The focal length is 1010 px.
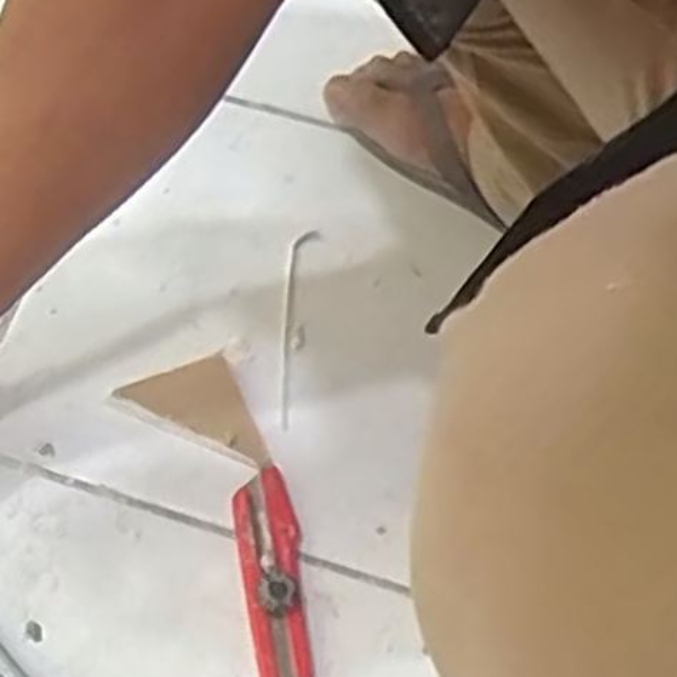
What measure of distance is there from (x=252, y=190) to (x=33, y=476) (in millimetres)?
234

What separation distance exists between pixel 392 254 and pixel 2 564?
301mm

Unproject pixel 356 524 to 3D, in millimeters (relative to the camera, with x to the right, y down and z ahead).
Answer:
(9, 102, 554)

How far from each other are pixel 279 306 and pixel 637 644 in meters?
0.449

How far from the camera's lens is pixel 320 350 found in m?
0.605

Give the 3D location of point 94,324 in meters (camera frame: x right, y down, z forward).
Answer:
(-0.144, -0.008, 0.590)

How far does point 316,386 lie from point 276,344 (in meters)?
0.035

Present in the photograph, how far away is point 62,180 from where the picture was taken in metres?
0.408

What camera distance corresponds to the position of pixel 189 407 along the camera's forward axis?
56.4cm

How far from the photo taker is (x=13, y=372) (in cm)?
56.5

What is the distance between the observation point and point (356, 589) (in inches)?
21.06

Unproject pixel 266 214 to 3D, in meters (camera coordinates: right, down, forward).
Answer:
(-0.047, -0.077, 0.649)

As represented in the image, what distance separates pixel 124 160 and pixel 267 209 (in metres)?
0.242

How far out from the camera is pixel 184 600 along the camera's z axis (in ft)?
1.682

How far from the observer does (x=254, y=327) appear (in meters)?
0.606

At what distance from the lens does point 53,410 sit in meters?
0.558

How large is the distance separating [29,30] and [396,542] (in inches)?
12.68

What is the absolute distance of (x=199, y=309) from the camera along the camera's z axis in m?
0.607
